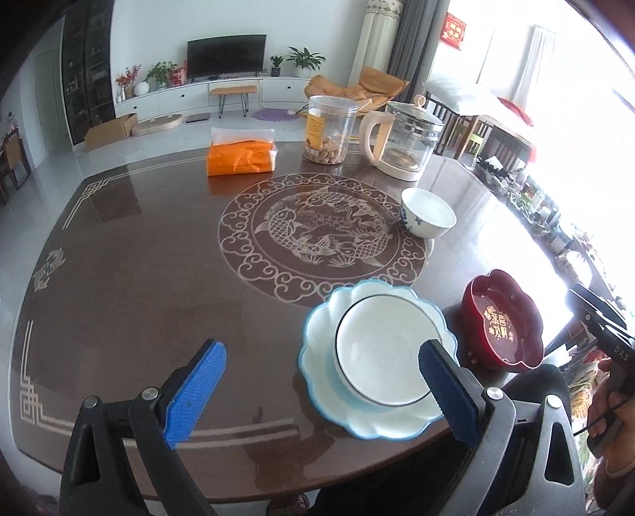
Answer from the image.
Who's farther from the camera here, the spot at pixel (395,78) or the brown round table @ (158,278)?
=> The spot at pixel (395,78)
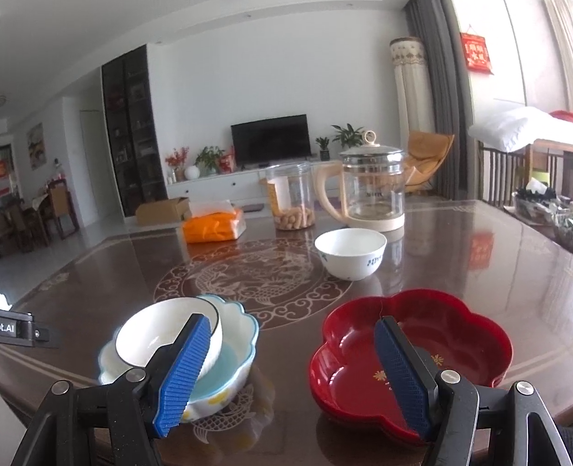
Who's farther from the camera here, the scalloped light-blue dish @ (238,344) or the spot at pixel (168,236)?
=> The spot at pixel (168,236)
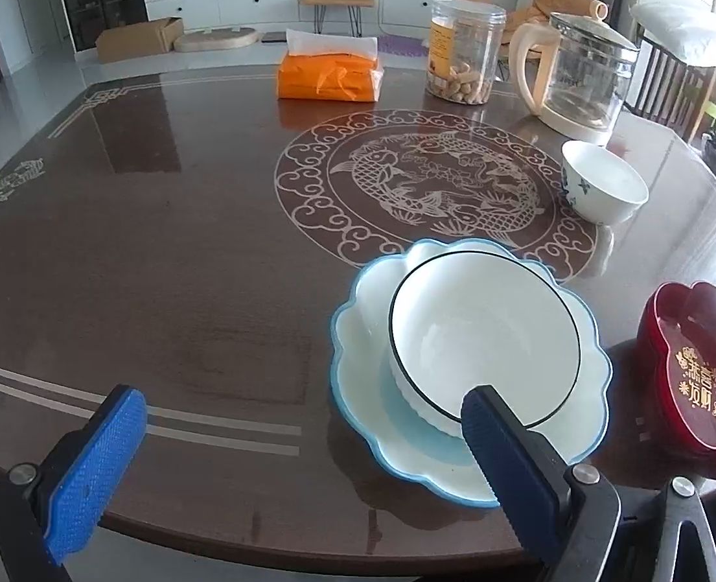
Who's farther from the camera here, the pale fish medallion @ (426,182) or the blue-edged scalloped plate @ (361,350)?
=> The pale fish medallion
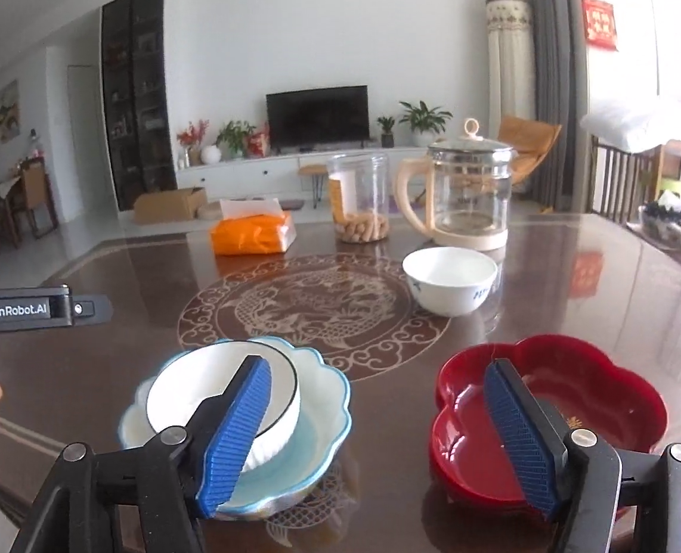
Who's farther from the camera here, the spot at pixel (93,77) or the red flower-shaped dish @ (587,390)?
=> The spot at pixel (93,77)
